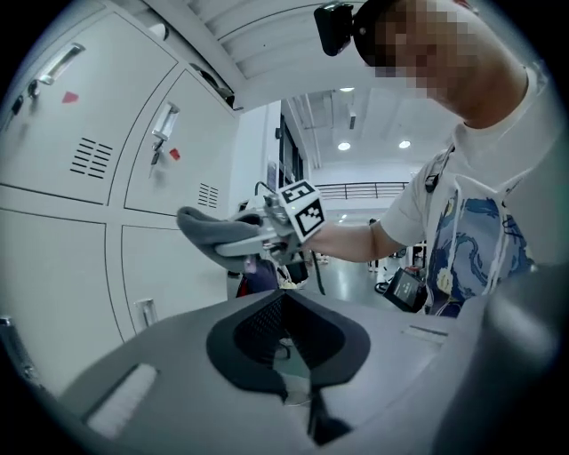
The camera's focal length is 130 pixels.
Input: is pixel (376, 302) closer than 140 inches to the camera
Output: yes
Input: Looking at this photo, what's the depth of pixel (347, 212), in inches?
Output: Somewhere near 235.0 inches.
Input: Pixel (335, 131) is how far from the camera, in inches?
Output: I'd estimate 173.8 inches.
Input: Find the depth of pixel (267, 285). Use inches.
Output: About 30.9 inches.
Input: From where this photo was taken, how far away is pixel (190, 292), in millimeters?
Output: 284 millimeters, roughly.
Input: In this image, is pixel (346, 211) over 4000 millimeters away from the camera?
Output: yes
